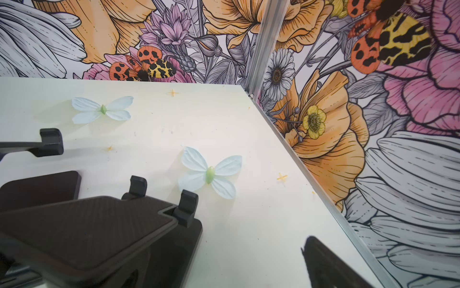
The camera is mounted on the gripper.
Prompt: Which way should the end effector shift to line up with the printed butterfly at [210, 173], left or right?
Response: Left.

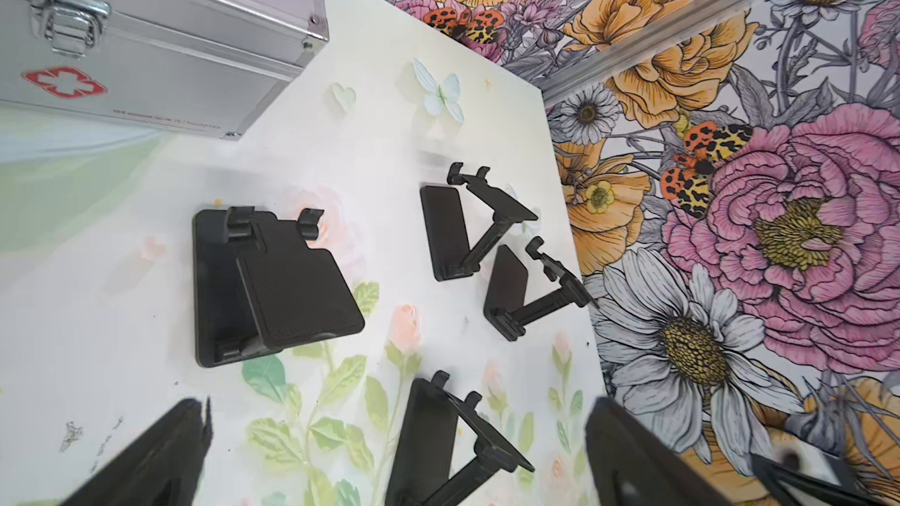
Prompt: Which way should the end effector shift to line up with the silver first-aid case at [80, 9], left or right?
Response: Left.

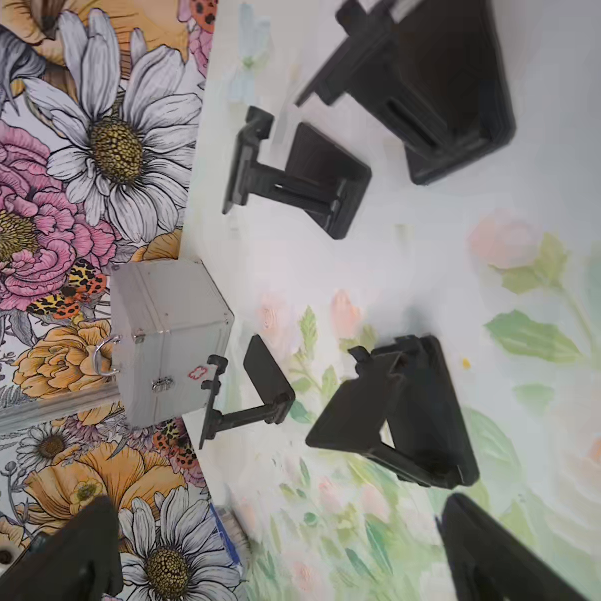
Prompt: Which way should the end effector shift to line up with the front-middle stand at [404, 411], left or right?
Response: Right.

